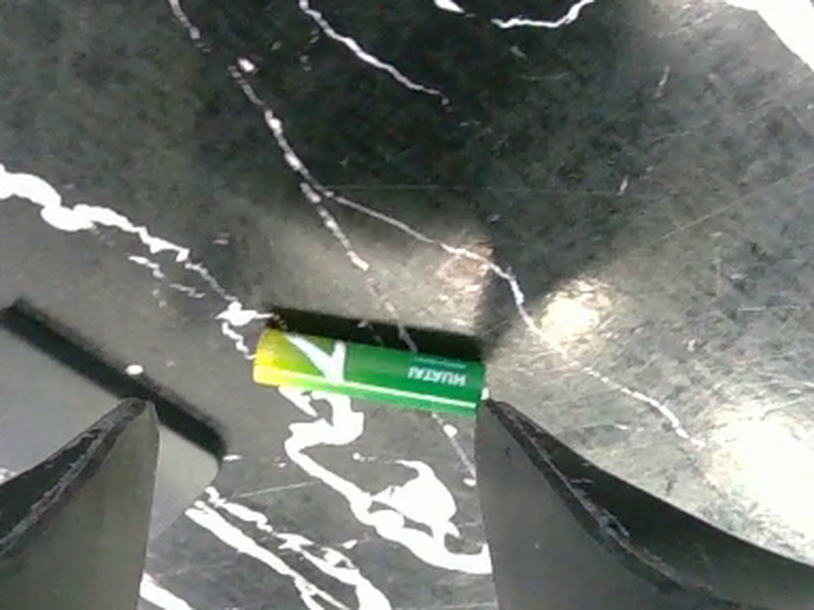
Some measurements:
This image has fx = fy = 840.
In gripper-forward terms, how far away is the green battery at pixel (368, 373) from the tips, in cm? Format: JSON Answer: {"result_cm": 0.9}
